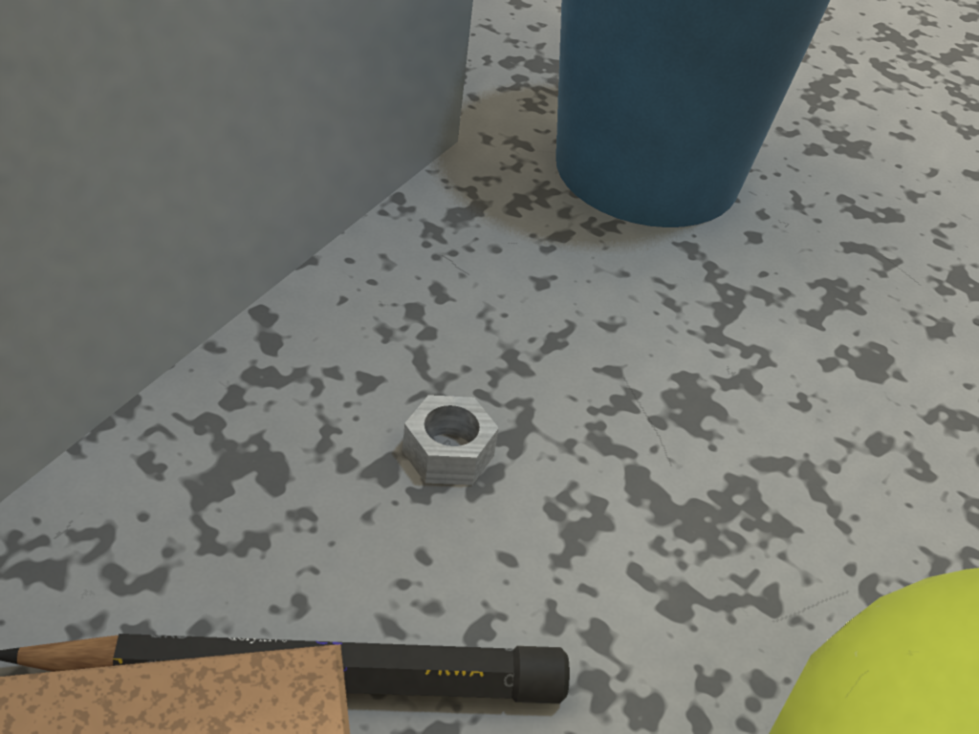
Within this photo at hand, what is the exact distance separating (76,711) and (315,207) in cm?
15.6

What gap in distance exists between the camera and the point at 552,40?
36.6 cm

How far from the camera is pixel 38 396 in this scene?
21.5 cm

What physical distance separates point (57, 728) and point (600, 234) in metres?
0.20

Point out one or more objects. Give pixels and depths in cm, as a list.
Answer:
- pencil (360,663): 19.4 cm

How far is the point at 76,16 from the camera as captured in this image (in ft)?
0.60

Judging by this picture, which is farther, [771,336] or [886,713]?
[771,336]

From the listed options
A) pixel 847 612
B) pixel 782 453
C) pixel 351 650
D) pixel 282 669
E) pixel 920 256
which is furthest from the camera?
pixel 920 256

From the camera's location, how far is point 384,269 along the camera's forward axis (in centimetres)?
27.9

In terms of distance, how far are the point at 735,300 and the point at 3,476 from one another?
0.17m

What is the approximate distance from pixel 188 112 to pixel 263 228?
43 millimetres

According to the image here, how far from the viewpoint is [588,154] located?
0.30 metres

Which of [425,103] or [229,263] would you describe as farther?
[425,103]

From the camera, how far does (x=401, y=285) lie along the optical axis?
0.28 meters

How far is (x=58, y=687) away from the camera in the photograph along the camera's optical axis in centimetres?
13.6

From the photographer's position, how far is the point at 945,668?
143mm

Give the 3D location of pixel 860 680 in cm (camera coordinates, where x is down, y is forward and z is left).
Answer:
(3.9, 15.0, -4.6)

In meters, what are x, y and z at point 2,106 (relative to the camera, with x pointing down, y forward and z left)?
(-0.039, 0.178, 0.073)
